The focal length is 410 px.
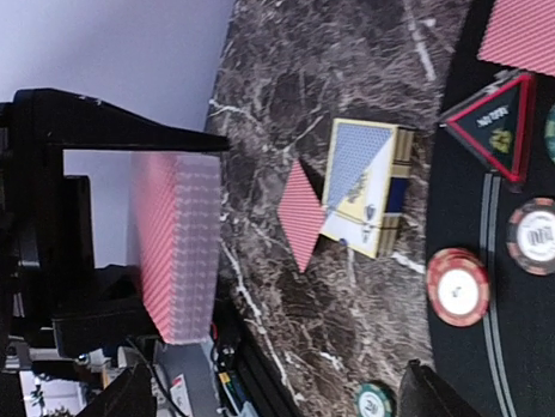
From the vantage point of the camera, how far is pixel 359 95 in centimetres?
30.9

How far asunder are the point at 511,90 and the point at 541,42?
3.2cm

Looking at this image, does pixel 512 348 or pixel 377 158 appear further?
pixel 377 158

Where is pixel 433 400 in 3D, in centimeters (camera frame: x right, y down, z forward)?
(3.3, 4.1, 7.6)

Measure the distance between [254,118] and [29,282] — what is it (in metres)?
0.35

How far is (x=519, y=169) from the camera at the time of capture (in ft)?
0.63

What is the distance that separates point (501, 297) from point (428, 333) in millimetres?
60

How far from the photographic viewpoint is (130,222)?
19.0 centimetres

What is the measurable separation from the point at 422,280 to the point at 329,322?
10.8 centimetres

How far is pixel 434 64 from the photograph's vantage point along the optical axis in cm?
24.5

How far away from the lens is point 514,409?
0.617 ft

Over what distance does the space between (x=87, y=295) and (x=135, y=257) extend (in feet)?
0.09

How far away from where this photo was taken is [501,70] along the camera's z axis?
19.9cm

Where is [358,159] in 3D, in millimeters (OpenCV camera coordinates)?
(57, -34, 283)

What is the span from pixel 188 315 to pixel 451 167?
182 millimetres

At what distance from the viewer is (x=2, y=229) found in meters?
0.10

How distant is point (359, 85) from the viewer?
1.013 feet

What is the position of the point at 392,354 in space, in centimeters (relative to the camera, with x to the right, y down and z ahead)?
(8.3, 10.6, 27.6)

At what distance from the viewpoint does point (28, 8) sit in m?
0.43

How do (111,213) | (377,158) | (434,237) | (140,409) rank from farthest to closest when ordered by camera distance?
(111,213) → (377,158) → (434,237) → (140,409)

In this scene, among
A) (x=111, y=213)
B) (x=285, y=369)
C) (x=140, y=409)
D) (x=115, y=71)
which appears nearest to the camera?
(x=140, y=409)

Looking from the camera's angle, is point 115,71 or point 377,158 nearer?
point 377,158

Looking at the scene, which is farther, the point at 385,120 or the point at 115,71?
the point at 115,71
